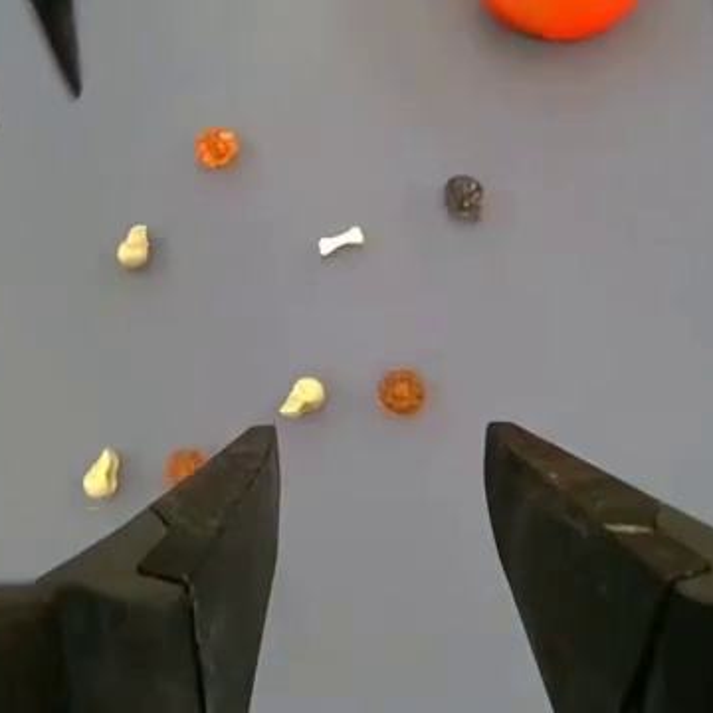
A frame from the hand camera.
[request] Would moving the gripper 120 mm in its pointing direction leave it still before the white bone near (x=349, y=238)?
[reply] Yes
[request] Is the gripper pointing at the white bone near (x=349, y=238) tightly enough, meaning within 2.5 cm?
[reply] Yes
